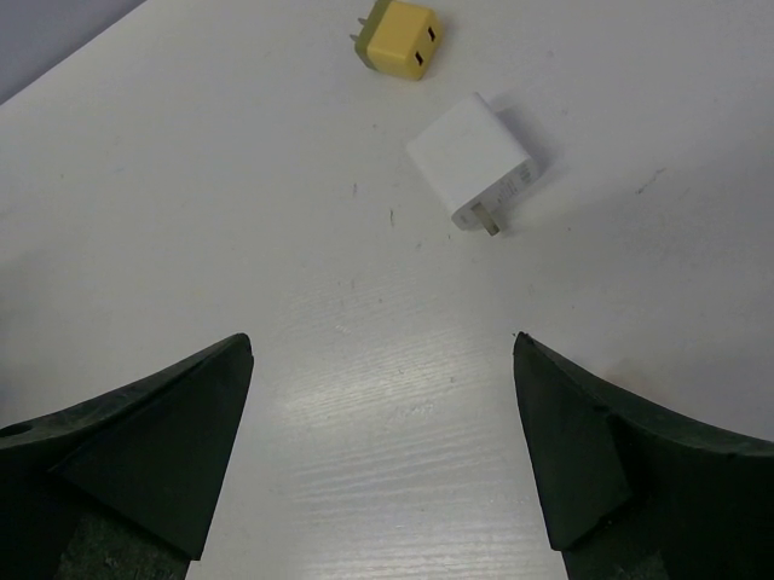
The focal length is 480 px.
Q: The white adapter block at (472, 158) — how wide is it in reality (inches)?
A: 2.1 inches
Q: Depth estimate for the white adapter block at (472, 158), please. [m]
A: 0.263 meters
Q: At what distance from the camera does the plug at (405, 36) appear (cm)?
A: 30.1 centimeters
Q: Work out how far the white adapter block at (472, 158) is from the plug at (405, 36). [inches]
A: 4.1 inches
